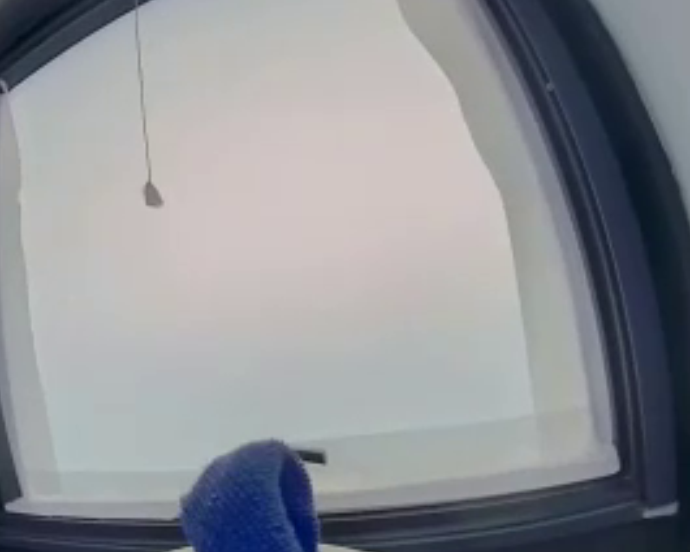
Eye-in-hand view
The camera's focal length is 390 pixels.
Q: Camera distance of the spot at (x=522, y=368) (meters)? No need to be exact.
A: around 0.36 m
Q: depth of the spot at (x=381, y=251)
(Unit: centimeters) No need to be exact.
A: around 40 cm
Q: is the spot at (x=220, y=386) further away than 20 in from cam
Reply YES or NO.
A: NO
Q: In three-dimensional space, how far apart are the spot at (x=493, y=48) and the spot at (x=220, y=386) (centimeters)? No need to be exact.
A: around 47 cm
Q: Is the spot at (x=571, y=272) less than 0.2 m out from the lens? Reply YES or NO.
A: NO
